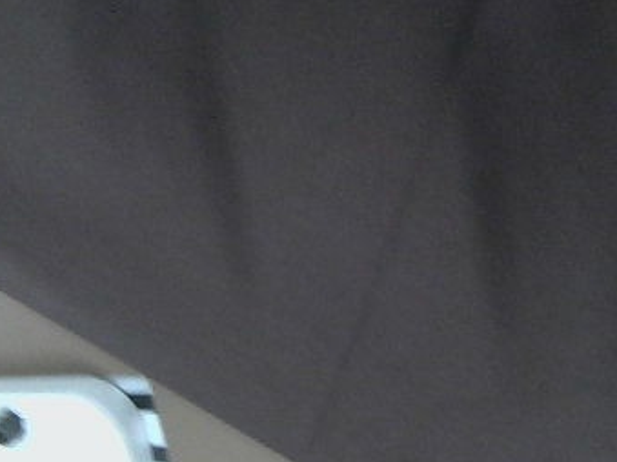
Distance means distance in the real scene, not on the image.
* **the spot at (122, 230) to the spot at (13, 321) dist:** 0.064 metres
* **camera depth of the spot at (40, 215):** 0.295 metres
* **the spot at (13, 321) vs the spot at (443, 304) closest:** the spot at (443, 304)
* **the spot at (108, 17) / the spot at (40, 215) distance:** 0.074 metres
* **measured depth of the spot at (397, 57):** 0.243 metres
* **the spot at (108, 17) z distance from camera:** 0.264 metres
